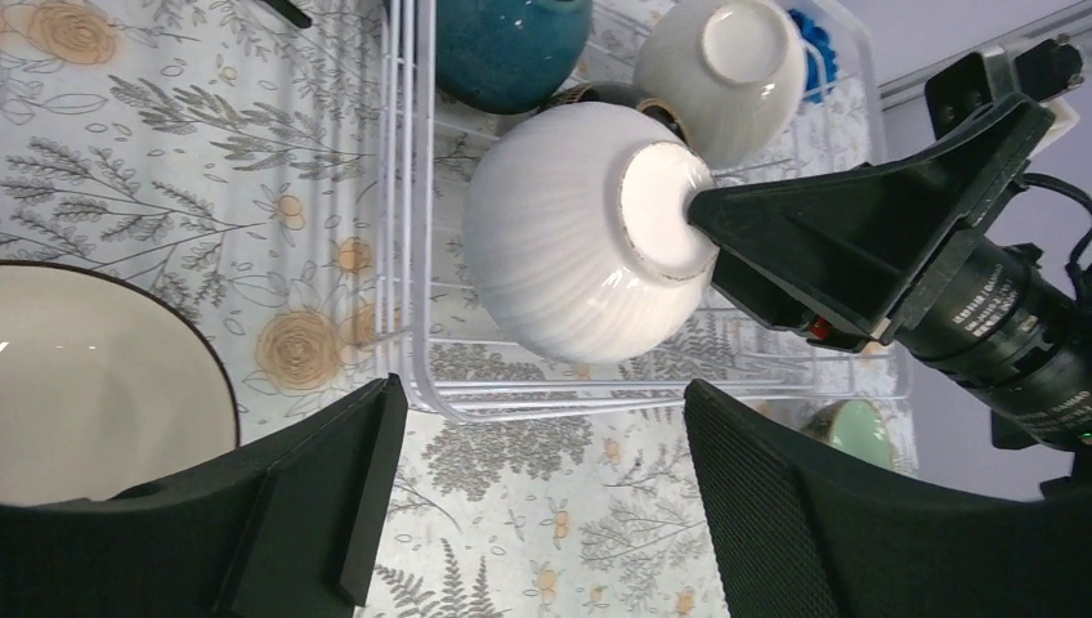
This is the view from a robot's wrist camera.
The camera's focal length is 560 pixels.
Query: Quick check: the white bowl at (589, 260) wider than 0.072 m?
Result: Yes
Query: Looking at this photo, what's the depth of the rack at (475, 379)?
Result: 0.323 m
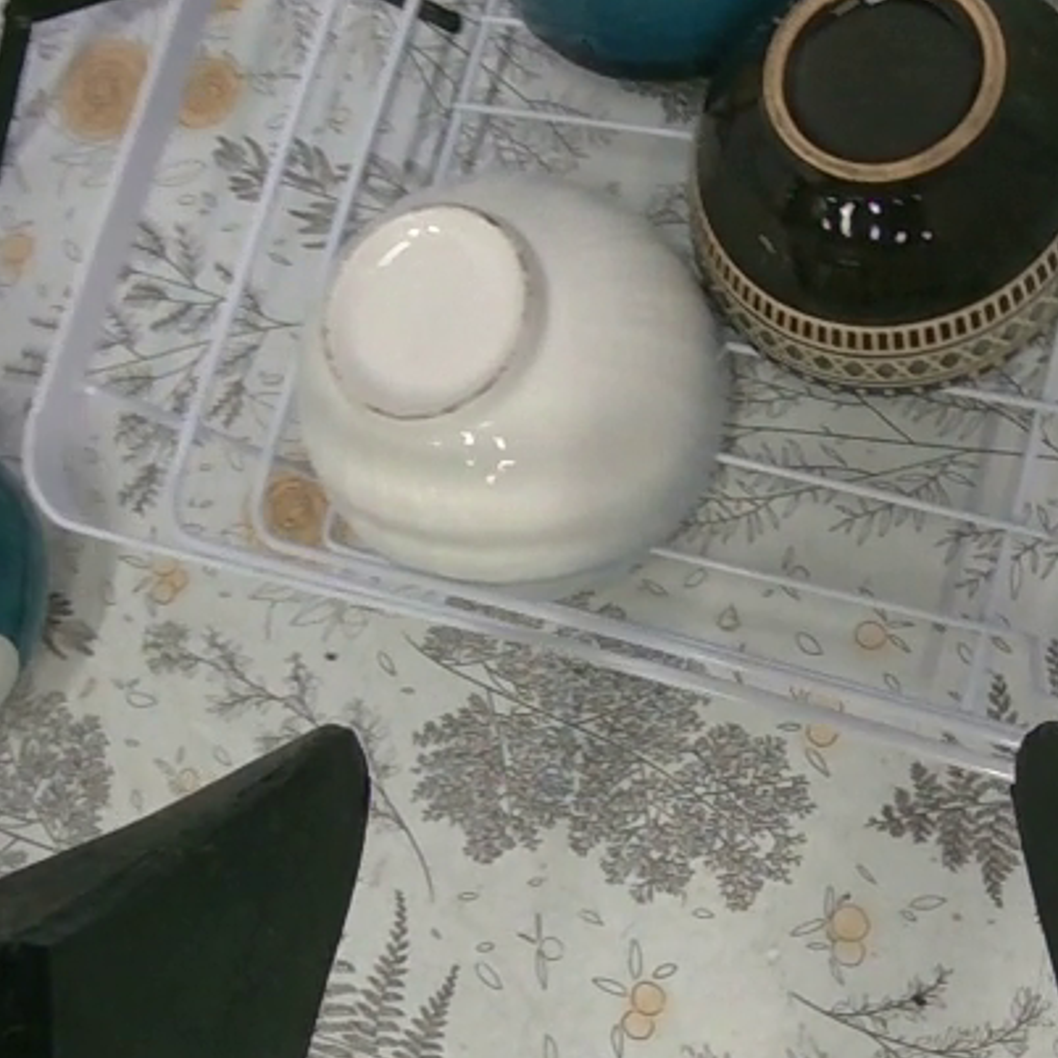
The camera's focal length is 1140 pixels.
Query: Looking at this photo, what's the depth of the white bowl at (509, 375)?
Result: 0.259 m
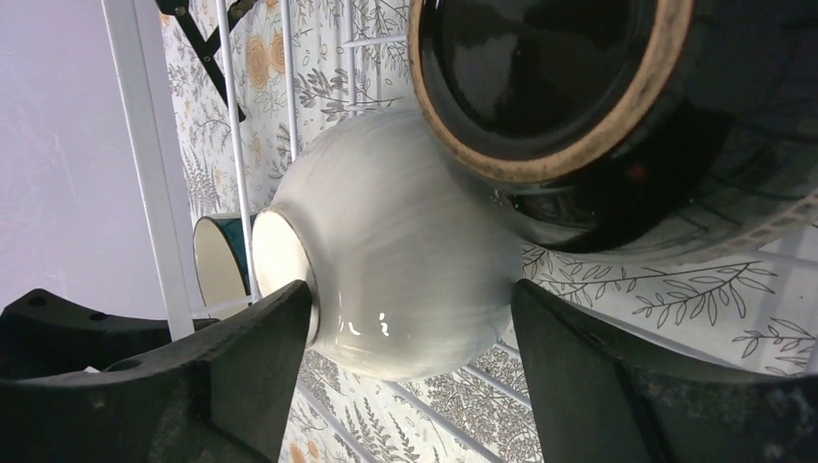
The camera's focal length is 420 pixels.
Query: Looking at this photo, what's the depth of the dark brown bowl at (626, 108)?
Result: 0.060 m
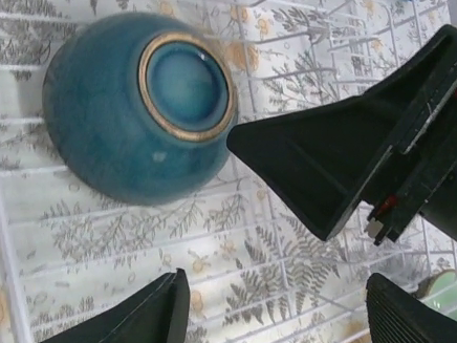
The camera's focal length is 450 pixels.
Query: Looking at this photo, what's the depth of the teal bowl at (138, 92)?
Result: 0.236 m
